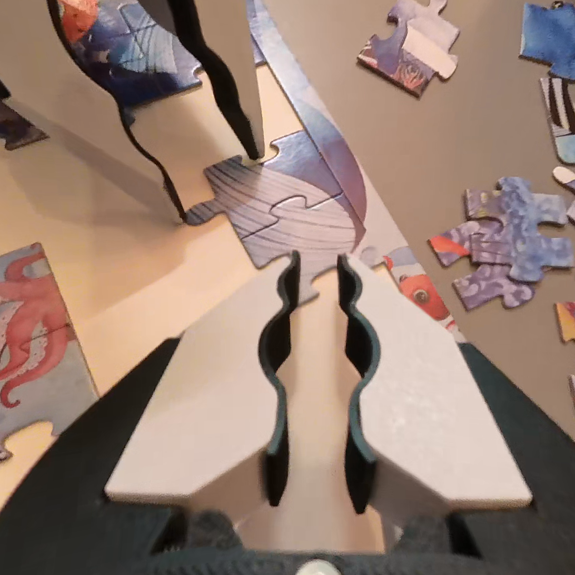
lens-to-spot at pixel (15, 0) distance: 11 cm
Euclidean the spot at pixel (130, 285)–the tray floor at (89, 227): 3 cm
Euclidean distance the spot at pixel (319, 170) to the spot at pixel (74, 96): 9 cm
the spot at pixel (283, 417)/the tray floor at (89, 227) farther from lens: the tray floor at (89, 227)
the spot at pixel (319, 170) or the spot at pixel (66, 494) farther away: the spot at pixel (319, 170)
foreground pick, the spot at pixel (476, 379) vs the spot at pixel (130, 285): the spot at pixel (476, 379)
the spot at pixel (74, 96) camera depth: 13 cm
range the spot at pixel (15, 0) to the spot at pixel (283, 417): 12 cm
